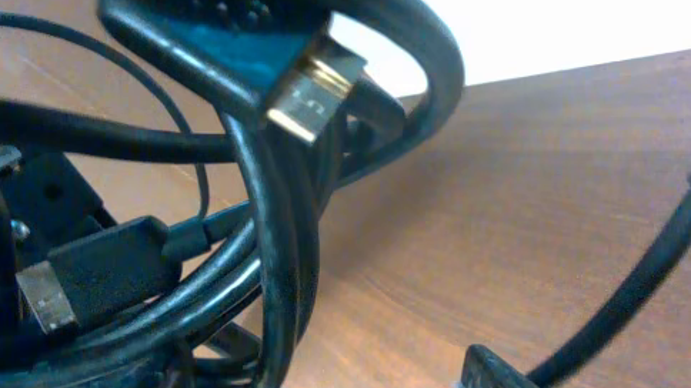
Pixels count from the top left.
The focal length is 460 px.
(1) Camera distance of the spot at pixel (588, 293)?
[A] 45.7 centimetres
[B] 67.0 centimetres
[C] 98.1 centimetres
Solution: [A] 45.7 centimetres
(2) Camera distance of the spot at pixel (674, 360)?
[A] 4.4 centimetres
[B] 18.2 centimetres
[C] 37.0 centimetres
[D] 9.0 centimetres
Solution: [C] 37.0 centimetres
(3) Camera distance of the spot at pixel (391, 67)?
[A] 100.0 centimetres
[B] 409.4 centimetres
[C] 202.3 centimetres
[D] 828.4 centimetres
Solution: [A] 100.0 centimetres
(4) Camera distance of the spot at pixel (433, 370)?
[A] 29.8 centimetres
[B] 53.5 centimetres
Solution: [B] 53.5 centimetres
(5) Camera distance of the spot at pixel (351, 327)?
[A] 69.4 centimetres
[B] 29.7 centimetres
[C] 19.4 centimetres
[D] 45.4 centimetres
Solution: [A] 69.4 centimetres
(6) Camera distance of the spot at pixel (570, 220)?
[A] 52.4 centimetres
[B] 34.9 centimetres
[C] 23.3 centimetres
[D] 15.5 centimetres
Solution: [A] 52.4 centimetres
